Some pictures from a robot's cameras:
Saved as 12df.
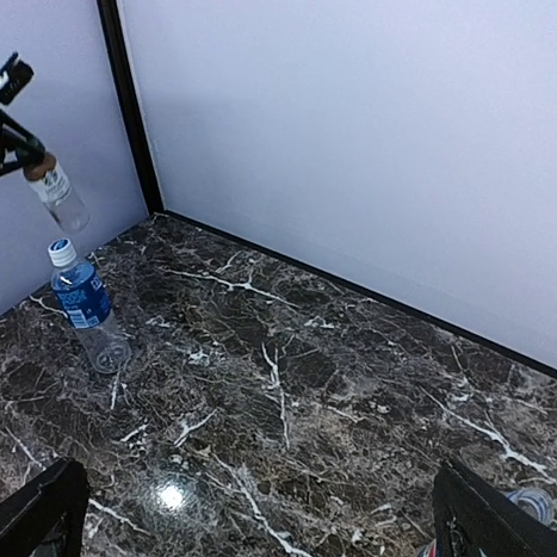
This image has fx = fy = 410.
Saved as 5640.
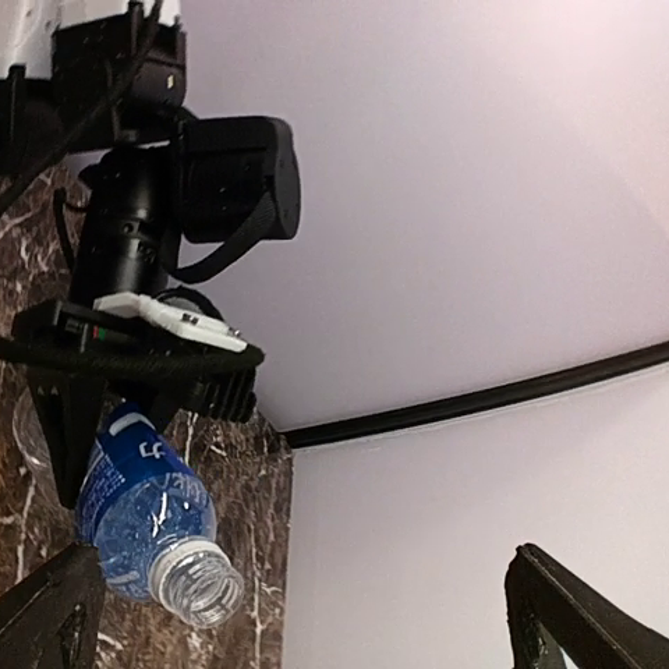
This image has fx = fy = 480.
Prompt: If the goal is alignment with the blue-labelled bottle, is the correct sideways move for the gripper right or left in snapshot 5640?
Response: left

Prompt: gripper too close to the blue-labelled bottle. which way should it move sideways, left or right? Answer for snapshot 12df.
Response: right

